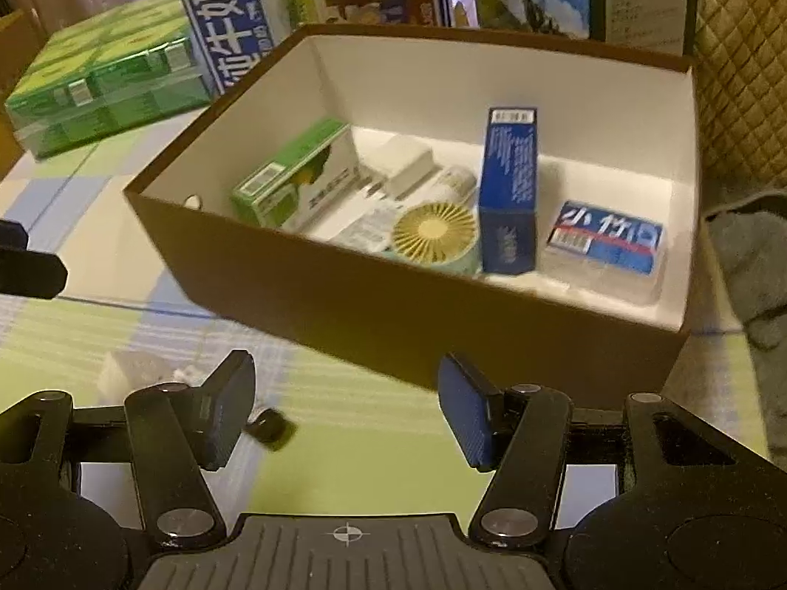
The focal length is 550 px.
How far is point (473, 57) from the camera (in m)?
0.429
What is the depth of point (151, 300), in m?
0.444
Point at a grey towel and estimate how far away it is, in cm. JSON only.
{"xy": [781, 285], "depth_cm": 51.2}
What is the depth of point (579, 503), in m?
0.240
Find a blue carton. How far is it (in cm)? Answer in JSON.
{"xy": [510, 145], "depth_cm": 38.4}
